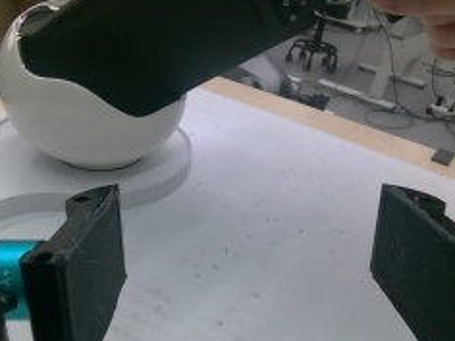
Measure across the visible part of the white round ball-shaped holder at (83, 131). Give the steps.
True size: about 11.7 cm
Opposite edges: (2, 48), (153, 151)
Apparent size = sqrt((153 - 2)^2 + (151 - 48)^2) = 183 px
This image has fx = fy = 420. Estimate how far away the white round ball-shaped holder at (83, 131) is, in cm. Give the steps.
Distance from the camera = focal length * true size / apparent size = 420 * 11.7 / 183 = 26.9 cm
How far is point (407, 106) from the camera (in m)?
2.52
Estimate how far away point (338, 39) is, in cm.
359.4
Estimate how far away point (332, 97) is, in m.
2.48
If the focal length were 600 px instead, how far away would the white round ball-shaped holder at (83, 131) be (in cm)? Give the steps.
Distance from the camera = focal length * true size / apparent size = 600 * 11.7 / 183 = 38.4 cm
